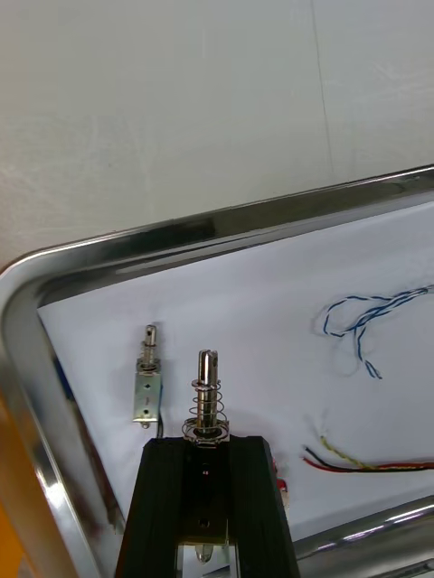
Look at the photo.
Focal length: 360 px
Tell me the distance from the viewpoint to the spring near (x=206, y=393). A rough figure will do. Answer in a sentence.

Measured from the camera, the spring near (x=206, y=393) is 106 mm away.

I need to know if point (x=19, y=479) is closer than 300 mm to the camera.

yes

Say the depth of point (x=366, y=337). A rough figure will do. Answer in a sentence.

Point (x=366, y=337) is at a depth of 211 mm.

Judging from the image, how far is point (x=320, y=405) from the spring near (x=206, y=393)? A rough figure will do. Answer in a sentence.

Point (x=320, y=405) and the spring near (x=206, y=393) are 139 mm apart.

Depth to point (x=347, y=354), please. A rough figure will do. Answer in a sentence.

Along the camera's viewing axis, point (x=347, y=354) is 212 mm out.

